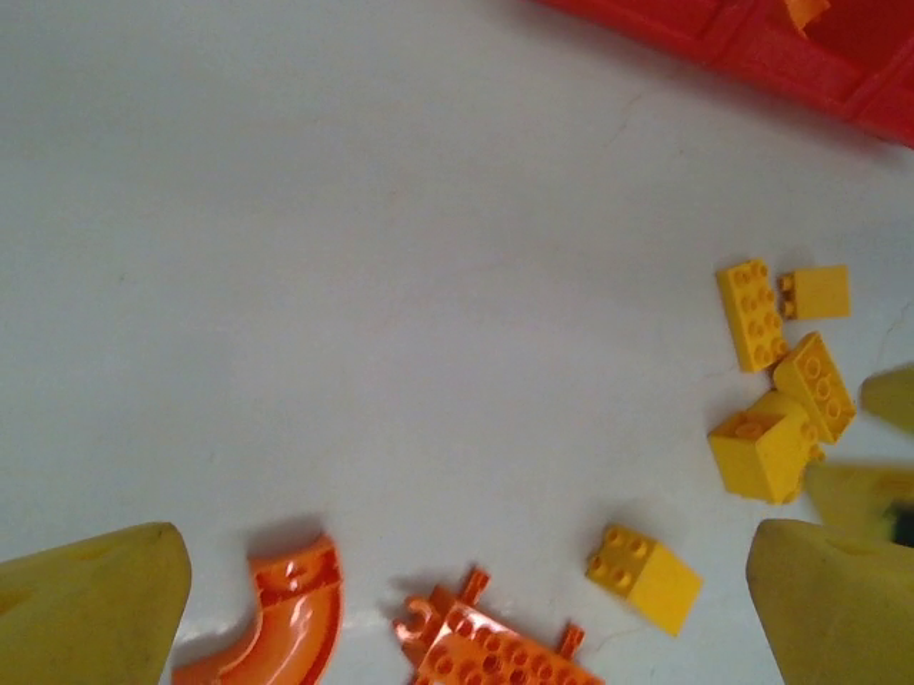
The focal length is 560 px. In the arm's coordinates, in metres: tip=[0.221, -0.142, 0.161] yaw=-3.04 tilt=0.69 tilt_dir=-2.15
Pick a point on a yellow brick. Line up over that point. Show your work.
Yellow brick: pixel (633, 567)
Spot straight below the gripper: (296, 454)
Gap right in the image ≈ 0.150 m
Gap up in the image ≈ -0.059 m
Image right, in the arm's axes = (cos(yaw), sin(yaw)) = (cos(-3.04), sin(-3.04)) = (-0.995, -0.101)
Image up, in the arm's axes = (-sin(yaw), cos(yaw)) = (0.101, -0.995)
Move = gap right × image right + gap up × image up = 0.150 × (-0.995, -0.101) + (-0.059) × (0.101, -0.995) = (-0.155, 0.044) m
Target = tip + move = (0.221, -0.142) + (-0.155, 0.044) = (0.066, -0.098) m
Length of the move = √((-0.155)² + 0.044²) = 0.161 m
Lined up before the move (within 0.02 m)? 0.161 ≥ 0.02, so no
